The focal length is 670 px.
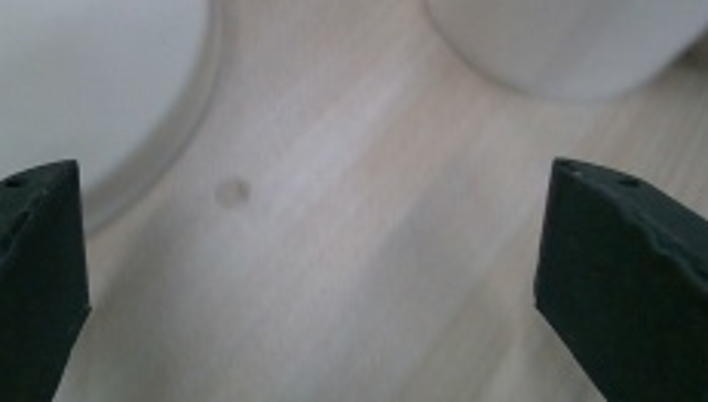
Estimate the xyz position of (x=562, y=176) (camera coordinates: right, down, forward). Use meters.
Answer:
(0.028, -0.004, 0.096)

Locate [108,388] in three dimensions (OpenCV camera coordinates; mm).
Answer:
(-39, 30, 103)

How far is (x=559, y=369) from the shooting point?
0.381ft

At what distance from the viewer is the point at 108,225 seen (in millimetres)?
113

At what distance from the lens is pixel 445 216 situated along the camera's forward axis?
0.124 metres

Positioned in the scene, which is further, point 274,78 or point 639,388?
point 274,78

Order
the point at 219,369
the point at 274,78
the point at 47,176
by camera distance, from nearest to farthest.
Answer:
the point at 47,176 → the point at 219,369 → the point at 274,78

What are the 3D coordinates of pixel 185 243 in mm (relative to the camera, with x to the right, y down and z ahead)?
(-30, 8, 115)

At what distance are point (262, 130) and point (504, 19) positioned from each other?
0.158 ft

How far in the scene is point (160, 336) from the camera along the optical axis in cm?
10.7

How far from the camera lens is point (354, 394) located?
4.29 inches

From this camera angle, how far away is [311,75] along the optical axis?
0.436 feet

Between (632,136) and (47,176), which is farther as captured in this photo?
(632,136)

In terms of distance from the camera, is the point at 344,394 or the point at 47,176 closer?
the point at 47,176

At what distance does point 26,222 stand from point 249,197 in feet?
0.168

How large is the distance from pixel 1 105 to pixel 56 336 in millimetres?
52

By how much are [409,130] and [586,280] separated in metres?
0.050

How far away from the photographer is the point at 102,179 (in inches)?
4.28

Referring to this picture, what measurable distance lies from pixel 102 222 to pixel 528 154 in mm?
80

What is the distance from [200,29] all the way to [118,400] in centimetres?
6.9

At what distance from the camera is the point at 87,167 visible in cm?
10.9

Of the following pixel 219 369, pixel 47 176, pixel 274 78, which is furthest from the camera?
pixel 274 78

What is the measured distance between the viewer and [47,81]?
0.114 m
